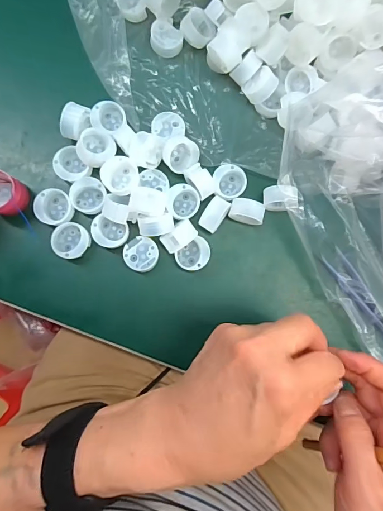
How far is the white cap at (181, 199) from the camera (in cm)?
29.2
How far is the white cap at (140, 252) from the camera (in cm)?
28.6
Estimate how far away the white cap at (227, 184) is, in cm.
29.7
